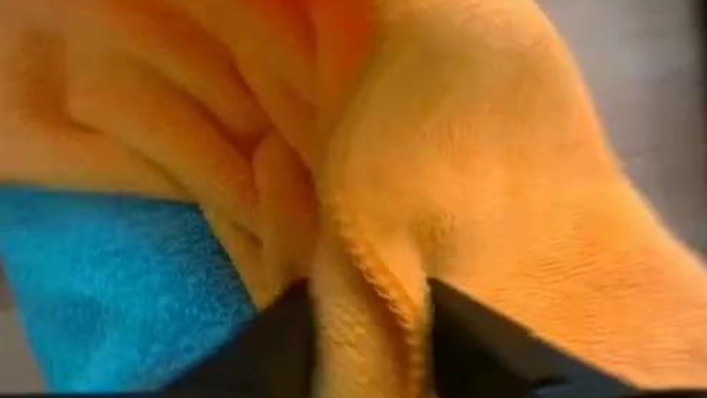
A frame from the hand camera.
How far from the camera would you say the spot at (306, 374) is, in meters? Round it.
0.08 meters
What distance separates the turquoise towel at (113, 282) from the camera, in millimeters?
114 millimeters
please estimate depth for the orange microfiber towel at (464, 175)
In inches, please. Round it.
4 inches
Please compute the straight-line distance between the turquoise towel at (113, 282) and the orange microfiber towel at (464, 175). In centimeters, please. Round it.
9 centimeters
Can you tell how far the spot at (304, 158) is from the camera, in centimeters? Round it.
11 centimeters
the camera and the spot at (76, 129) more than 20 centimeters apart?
no
